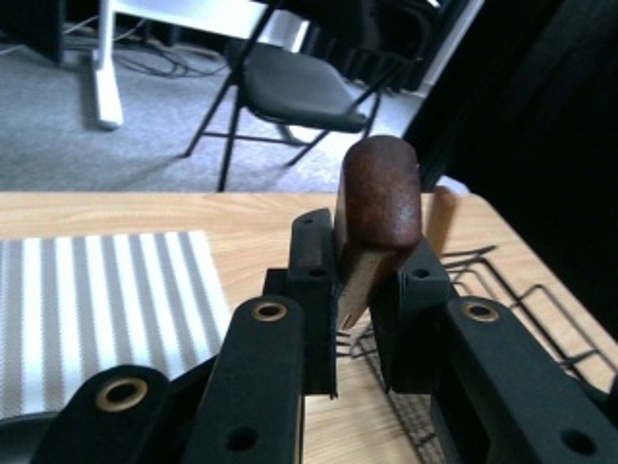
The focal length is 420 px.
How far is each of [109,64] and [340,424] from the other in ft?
5.648

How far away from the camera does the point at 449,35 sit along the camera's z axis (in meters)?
2.348

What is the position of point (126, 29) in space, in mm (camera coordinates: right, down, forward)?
(-841, -930, 1923)

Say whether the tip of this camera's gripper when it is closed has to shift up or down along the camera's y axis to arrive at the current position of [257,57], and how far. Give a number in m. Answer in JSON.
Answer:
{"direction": "up", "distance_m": 0.511}

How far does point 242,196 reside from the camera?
19.01 inches

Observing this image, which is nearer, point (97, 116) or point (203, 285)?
point (203, 285)

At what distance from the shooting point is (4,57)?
1520 mm

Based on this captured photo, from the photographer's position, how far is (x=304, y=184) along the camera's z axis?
161.2 cm

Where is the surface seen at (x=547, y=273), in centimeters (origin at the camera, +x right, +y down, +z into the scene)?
(34.9, 6.1, 60.9)

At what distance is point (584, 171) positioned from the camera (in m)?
1.336

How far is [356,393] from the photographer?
0.355 meters

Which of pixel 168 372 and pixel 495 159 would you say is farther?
pixel 495 159

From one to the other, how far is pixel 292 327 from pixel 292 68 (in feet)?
4.199

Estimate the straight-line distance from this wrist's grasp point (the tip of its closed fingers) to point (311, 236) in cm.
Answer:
2.2

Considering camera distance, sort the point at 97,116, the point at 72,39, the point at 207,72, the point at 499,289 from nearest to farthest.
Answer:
the point at 499,289 → the point at 97,116 → the point at 72,39 → the point at 207,72

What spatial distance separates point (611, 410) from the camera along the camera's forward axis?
0.191 ft

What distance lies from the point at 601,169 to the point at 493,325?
152.2 centimetres

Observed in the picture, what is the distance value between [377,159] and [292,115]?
41.69 inches

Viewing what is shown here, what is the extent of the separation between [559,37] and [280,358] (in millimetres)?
1672

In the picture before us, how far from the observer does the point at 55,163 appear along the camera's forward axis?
1251 mm

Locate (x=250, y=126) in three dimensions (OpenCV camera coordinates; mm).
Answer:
(-243, -433, 1729)

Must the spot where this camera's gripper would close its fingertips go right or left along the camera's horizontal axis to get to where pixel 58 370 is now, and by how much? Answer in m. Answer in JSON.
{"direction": "left", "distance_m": 0.180}

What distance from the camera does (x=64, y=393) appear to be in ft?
0.903

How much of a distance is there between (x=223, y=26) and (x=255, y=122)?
1.542 feet

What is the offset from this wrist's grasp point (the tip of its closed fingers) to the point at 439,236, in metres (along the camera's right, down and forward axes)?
(0.068, -0.005, 0.139)

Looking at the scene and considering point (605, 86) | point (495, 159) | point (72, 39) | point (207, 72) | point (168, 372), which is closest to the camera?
point (168, 372)
